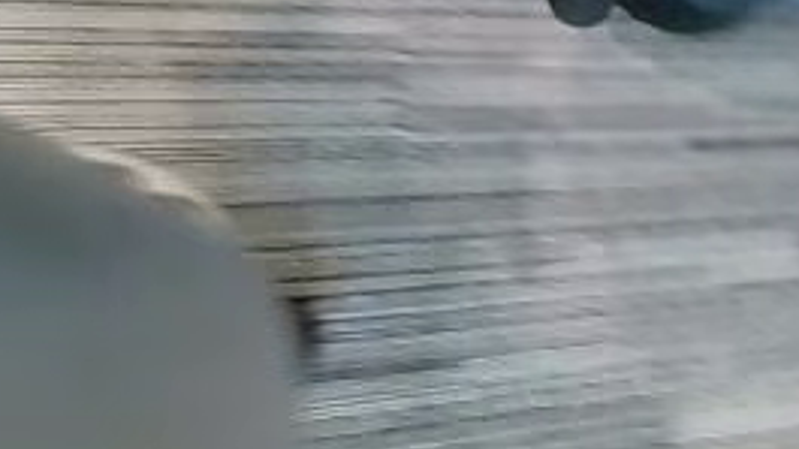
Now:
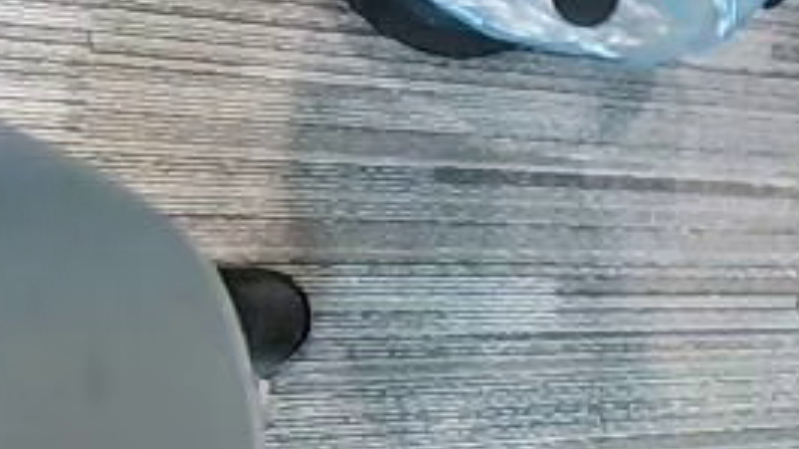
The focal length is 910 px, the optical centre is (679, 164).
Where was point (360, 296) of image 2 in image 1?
[644, 255]
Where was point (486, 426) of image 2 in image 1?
[756, 363]
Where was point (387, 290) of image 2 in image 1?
[665, 249]
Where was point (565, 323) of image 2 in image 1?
out of view
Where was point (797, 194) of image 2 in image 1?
out of view
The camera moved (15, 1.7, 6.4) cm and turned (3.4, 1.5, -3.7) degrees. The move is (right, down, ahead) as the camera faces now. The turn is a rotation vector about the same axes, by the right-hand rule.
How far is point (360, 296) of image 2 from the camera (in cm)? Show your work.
In image 1: (644, 255)
Lens distortion: small
Without the rotation = (644, 255) rotated by (-3.4, -1.5, 3.7) degrees = (612, 307)
Shift in x = 612 - 360 = 252 px
Pixels from centre = 612 - 679 = -67 px
Depth = (focal length × move right - pixels from centre × move ahead) / shift = (910 × 15 - (-67) × 6.4) / 252 = (13650 - (-428.8)) / 252 = 14078.8 / 252 = 55.9 cm
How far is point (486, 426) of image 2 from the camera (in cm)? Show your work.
In image 1: (756, 363)
Lens distortion: small
Without the rotation = (756, 363) rotated by (-3.4, -1.5, 3.7) degrees = (718, 424)
Shift in x = 718 - 486 = 232 px
Pixels from centre = 718 - 679 = 39 px
Depth = (focal length × move right - pixels from centre × move ahead) / shift = (910 × 15 - 39 × 6.4) / 232 = (13650 - 249.6) / 232 = 13400.4 / 232 = 57.8 cm
